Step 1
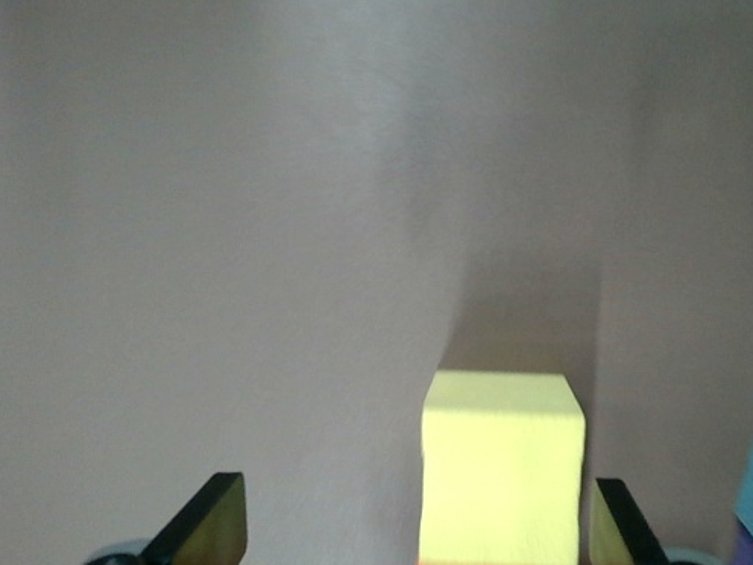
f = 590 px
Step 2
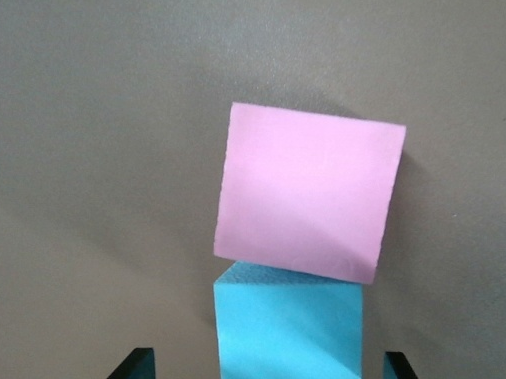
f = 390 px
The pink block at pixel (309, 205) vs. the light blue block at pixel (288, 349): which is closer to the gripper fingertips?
The light blue block.
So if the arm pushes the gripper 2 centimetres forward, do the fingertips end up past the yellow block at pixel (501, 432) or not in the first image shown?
No.
